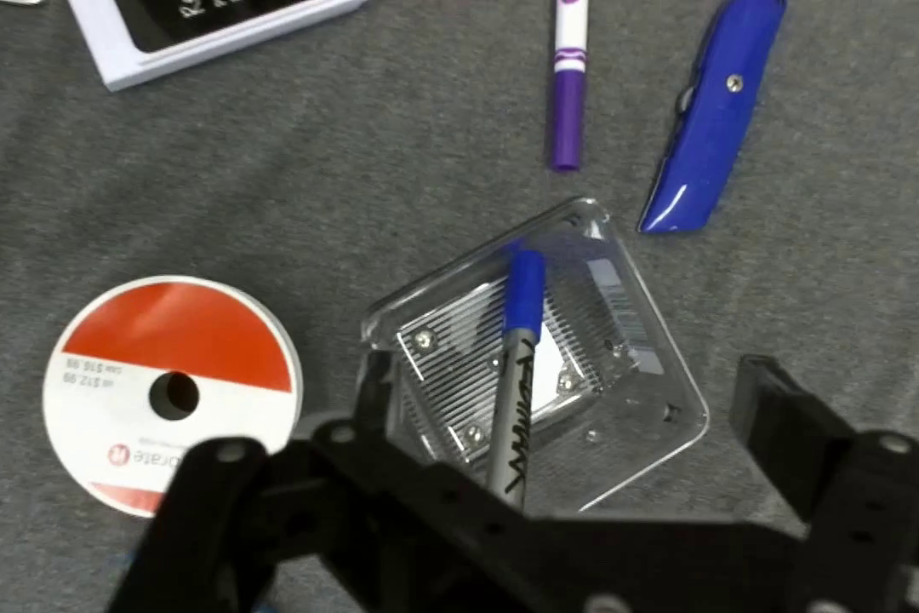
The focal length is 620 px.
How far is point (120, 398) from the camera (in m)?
0.25
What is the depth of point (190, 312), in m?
0.25
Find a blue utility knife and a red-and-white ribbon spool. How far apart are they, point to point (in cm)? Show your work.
Blue utility knife: at (711, 119), depth ≈ 29.3 cm
Red-and-white ribbon spool: at (100, 365), depth ≈ 24.9 cm
Gap across the image ≈ 28.4 cm
Depth gap = 29.3 − 24.9 = 4.4 cm
Straight-line distance = √(gap across the image² + depth gap²) = √(28.4² + 4.4²) = 28.7 cm
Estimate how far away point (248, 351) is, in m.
0.26
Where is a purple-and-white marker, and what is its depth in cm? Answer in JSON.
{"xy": [569, 119], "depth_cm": 28.8}
